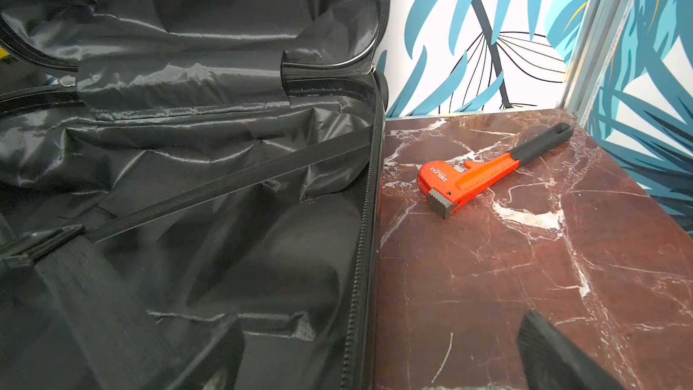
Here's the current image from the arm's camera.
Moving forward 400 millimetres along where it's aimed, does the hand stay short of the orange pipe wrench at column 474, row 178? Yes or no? no
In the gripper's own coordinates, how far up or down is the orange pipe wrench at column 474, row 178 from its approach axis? 58 millimetres down
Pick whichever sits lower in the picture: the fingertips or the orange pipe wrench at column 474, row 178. the fingertips
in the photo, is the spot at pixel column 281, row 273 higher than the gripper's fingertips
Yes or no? yes
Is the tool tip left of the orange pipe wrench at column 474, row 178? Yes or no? yes
